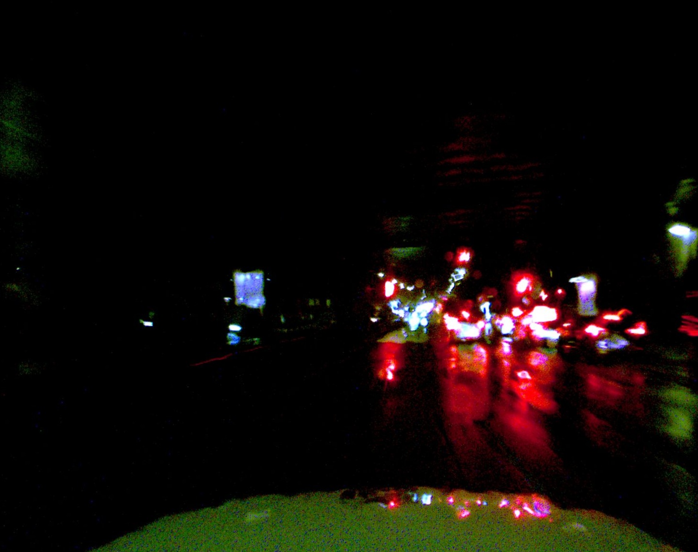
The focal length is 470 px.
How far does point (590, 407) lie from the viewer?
7422mm

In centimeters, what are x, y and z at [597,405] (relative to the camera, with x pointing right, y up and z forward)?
(420, -211, 746)

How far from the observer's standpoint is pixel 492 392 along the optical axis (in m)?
9.06

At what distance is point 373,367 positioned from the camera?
13453 mm

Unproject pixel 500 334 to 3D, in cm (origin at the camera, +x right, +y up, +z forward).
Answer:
(911, -334, 2683)

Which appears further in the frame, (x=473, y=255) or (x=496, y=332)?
(x=473, y=255)

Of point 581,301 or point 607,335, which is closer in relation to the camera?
point 607,335

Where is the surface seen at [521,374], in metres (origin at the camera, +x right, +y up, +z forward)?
(4.33, -2.37, 11.15)

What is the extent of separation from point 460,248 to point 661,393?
19.7 metres

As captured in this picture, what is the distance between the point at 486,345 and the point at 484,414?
16312 millimetres

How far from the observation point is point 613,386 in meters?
9.30

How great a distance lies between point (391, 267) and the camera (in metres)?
42.1

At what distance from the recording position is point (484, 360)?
22529 mm

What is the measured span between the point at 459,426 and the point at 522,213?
13074 mm

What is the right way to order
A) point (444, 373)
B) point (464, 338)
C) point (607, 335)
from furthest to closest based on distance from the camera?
point (464, 338)
point (607, 335)
point (444, 373)

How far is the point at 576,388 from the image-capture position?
907 cm

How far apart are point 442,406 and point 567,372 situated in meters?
5.52

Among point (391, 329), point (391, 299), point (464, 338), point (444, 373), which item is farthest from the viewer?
point (391, 299)

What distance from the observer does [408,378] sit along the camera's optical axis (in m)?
10.9

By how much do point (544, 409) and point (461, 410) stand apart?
50.4 inches

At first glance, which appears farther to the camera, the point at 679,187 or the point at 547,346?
the point at 547,346

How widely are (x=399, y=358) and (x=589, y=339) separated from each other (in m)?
6.00

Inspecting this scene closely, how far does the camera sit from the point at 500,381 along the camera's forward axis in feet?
33.4
